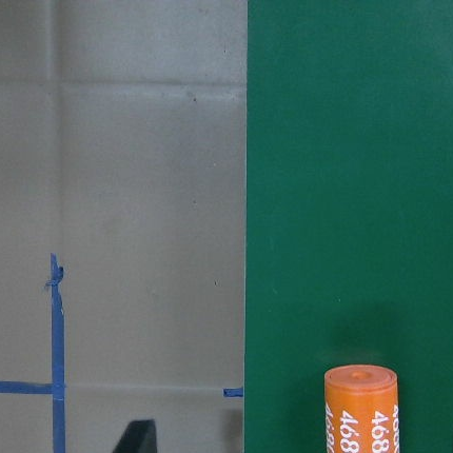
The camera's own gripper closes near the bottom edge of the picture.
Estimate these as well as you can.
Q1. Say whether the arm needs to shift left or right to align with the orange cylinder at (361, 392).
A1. I'd say right.

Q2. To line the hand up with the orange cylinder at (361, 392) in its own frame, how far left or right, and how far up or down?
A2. Move 4.3 cm right and 3.4 cm down.

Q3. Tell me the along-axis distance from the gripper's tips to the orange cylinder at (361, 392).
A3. That'd be 12.2 cm.

